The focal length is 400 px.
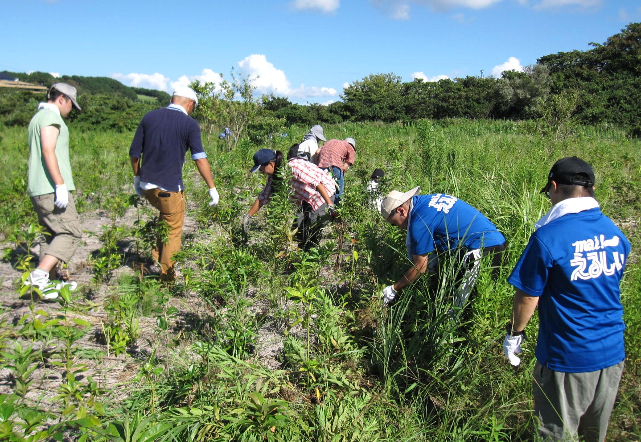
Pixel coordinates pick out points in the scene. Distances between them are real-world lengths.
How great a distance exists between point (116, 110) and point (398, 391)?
76.6 feet

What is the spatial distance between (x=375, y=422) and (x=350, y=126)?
19.2 metres

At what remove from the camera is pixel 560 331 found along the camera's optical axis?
1.83m

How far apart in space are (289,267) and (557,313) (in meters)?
2.73

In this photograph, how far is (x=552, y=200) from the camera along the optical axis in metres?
2.01

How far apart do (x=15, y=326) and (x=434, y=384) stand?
281cm

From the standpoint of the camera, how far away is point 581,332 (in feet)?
5.88

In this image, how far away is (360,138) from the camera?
12.6 meters

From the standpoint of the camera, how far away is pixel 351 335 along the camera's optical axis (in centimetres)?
288

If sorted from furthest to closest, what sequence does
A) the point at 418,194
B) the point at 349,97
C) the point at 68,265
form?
the point at 349,97
the point at 68,265
the point at 418,194

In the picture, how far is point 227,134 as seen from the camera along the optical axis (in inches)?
419

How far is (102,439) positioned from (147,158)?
245 centimetres

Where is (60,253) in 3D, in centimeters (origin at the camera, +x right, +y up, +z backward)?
(-228, -29, -356)

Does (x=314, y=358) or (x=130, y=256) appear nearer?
(x=314, y=358)

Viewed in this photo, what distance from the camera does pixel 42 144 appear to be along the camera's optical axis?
3.39 meters

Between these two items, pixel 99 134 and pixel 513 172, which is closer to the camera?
pixel 513 172

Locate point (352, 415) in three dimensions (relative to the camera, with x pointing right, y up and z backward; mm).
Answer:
(178, -1088, -2252)

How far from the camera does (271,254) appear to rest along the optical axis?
157 inches

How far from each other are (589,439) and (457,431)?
627 mm

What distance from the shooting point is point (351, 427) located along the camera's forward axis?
2228 millimetres

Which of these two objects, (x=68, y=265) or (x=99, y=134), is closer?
(x=68, y=265)

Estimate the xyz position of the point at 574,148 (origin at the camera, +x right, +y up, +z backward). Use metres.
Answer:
(5.19, 1.49, -8.21)

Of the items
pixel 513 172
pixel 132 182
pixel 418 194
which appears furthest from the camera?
pixel 132 182
